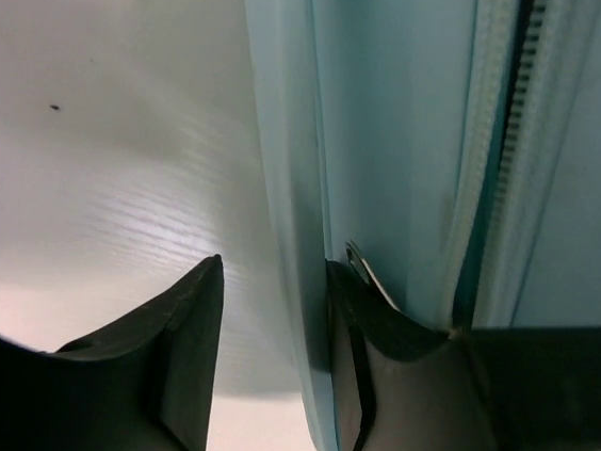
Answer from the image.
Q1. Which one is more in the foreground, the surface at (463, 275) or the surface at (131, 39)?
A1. the surface at (463, 275)

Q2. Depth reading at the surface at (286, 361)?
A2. 25.5 centimetres

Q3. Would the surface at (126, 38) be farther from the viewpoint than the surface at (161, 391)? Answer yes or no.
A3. yes

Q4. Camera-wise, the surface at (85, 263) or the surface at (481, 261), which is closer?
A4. the surface at (481, 261)

